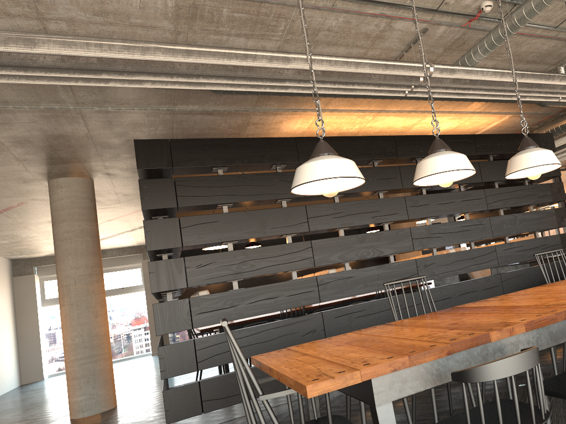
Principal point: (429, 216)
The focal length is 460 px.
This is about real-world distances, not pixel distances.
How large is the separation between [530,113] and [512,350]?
18.5ft

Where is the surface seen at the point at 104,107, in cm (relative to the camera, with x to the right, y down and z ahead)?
(-304, -102, 431)

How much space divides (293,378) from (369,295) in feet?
11.8

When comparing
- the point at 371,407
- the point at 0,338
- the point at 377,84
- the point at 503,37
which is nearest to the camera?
the point at 371,407

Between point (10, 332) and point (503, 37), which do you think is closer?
point (503, 37)

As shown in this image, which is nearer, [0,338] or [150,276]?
[150,276]

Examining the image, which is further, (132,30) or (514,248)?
(514,248)

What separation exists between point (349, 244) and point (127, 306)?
442 inches

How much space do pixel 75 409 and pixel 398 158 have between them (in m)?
5.13

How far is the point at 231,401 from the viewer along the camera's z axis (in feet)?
14.1

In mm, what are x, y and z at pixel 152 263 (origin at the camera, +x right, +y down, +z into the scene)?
(-2524, 425, 4199)

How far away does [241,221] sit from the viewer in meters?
4.63

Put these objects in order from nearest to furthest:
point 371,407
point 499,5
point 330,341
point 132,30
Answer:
point 371,407, point 330,341, point 499,5, point 132,30

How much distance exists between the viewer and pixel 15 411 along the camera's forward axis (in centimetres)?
725

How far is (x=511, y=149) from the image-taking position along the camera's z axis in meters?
6.59

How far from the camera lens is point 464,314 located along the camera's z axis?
8.48 ft

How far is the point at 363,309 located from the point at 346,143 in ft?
6.29

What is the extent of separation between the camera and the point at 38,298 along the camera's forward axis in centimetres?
1186

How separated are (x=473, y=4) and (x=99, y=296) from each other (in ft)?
19.7

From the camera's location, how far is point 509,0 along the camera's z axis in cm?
372

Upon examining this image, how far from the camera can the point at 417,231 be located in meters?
5.60

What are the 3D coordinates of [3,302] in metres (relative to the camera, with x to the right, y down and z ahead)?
(-9.88, 2.01, 10.69)

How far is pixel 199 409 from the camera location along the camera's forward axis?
164 inches
